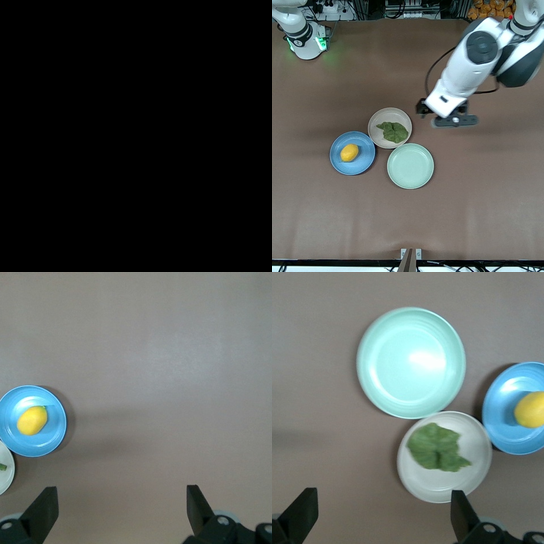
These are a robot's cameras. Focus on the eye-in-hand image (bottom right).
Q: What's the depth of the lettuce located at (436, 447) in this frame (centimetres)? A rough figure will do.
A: 45 cm
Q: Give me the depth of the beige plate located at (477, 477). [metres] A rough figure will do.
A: 0.49 m
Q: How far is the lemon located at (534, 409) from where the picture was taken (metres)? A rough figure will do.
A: 0.43 m
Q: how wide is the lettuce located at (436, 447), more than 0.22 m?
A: nope
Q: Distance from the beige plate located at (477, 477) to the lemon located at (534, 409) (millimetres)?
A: 181 mm
